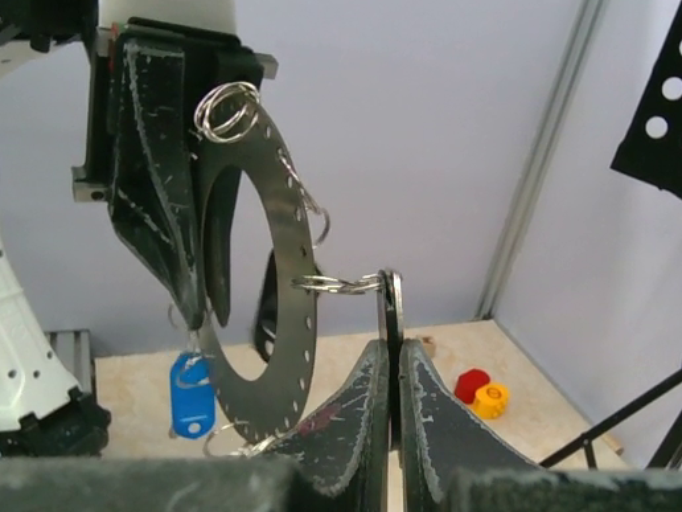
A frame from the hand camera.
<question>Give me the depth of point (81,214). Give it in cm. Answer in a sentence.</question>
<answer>Point (81,214) sits about 80.2 centimeters away.</answer>
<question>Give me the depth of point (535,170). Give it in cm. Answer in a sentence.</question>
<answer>Point (535,170) sits about 101.0 centimeters away.</answer>
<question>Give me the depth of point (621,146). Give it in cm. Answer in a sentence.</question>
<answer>Point (621,146) sits about 61.5 centimeters away.</answer>
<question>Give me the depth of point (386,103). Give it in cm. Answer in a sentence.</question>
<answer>Point (386,103) sits about 86.7 centimeters away.</answer>
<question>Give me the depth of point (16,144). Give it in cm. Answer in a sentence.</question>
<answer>Point (16,144) sits about 73.3 centimeters away.</answer>
